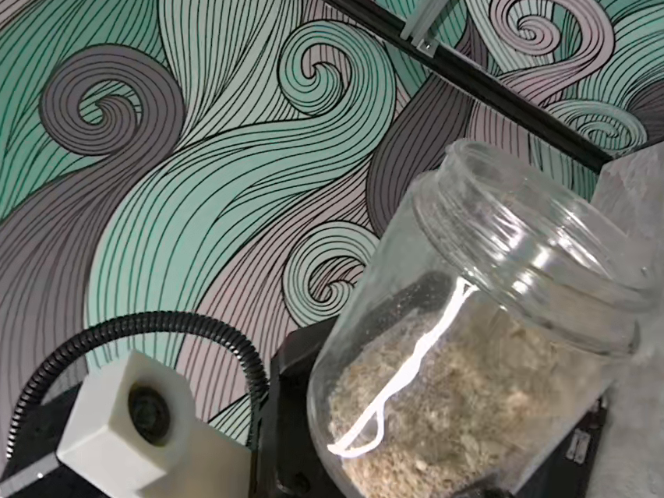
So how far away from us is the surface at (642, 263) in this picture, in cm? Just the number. 13.4
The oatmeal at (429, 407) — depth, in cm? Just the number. 15.6
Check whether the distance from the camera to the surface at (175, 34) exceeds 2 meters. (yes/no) No.
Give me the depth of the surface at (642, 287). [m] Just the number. 0.132
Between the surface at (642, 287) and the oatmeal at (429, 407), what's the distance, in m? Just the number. 0.069
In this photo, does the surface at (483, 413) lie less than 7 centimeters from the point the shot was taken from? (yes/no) No.
